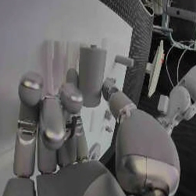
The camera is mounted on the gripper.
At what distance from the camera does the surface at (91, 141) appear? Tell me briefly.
Somewhere near 27.7cm.
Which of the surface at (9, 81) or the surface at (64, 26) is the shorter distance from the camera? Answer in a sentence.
That's the surface at (9, 81).
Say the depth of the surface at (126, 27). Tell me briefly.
26.0cm.
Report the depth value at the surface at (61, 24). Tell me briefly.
Roughly 11.6cm.
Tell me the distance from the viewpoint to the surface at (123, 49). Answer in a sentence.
Its depth is about 28.0cm.
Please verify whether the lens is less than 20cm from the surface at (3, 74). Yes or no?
yes
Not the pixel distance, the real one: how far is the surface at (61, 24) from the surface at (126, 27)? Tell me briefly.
Around 20.7cm, point to point.
